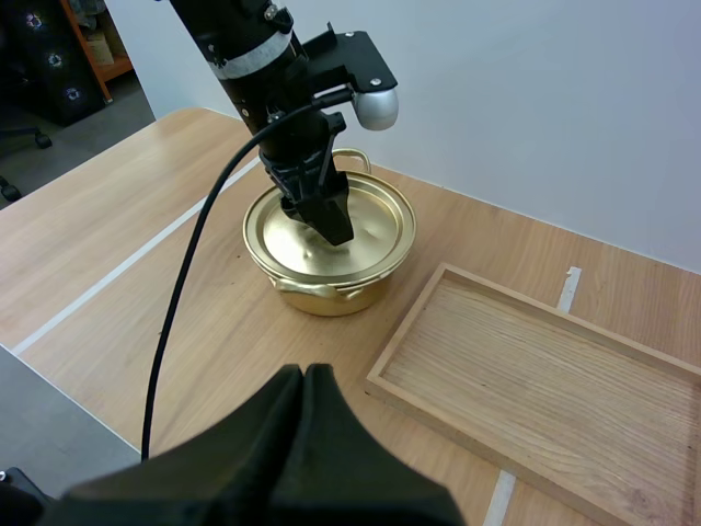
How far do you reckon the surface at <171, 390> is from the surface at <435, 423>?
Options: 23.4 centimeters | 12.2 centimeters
23.4 centimeters
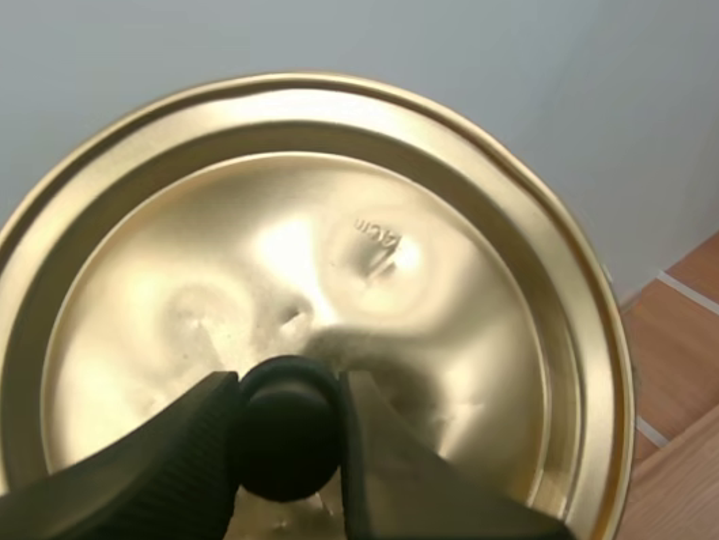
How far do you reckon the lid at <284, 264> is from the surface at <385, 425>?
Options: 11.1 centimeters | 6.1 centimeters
6.1 centimeters
